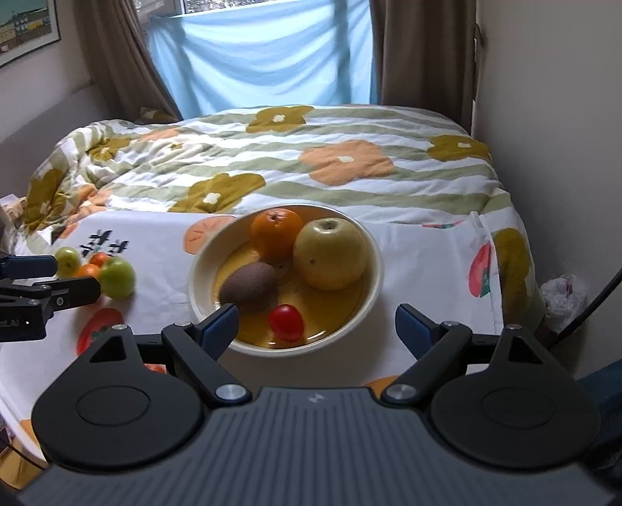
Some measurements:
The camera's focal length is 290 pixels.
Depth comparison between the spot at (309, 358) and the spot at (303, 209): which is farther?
spot at (303, 209)
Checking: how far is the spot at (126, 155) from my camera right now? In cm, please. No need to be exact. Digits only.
106
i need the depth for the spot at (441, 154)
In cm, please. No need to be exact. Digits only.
84
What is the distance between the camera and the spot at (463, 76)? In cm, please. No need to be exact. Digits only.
109
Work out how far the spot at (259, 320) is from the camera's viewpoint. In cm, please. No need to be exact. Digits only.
26
